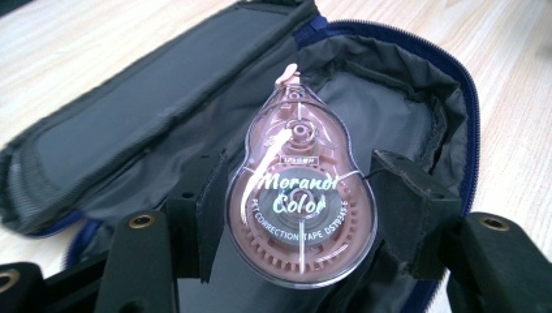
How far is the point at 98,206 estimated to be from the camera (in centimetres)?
13.9

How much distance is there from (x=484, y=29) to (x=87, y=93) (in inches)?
12.68

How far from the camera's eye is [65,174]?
14.4 cm

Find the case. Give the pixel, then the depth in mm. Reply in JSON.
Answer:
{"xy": [391, 111], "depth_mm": 186}

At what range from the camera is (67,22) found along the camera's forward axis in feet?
0.88

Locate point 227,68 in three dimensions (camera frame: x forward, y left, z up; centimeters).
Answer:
(16.3, 2.8, 5.1)

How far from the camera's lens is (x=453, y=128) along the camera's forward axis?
15.4 centimetres

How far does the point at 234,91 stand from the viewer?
0.17 meters

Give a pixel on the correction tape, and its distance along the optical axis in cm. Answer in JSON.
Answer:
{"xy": [300, 208], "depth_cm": 7.8}

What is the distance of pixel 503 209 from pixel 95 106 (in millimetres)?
258

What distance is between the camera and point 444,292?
12.8 cm

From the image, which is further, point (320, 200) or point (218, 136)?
point (218, 136)

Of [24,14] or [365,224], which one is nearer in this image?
[365,224]

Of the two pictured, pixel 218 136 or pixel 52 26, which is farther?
pixel 52 26

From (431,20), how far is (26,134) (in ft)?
1.06

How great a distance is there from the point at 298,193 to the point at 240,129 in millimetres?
110

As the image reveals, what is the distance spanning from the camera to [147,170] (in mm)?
151

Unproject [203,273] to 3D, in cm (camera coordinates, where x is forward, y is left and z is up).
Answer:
(7.5, 1.9, -3.1)

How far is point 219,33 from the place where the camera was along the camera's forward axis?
19.9cm
